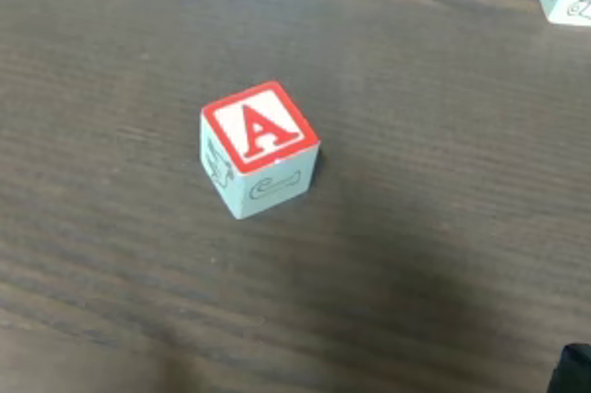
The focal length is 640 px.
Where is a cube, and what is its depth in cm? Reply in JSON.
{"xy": [257, 139], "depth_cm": 20.6}
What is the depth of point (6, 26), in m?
0.27
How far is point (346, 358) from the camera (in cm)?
20.0
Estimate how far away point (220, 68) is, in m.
0.26
